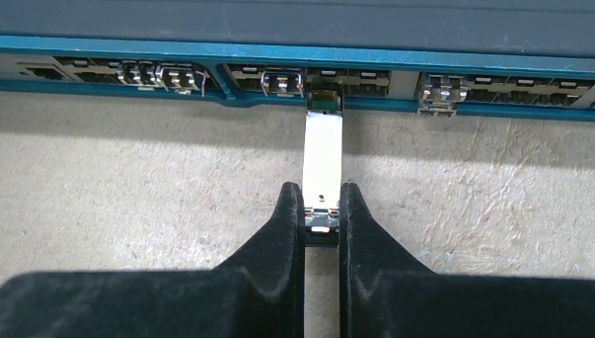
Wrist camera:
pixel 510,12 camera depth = 5.1 inches.
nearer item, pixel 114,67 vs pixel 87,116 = Pixel 114,67.
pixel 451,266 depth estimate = 6.0 inches.
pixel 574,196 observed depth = 6.0 inches.
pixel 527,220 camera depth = 6.0 inches.
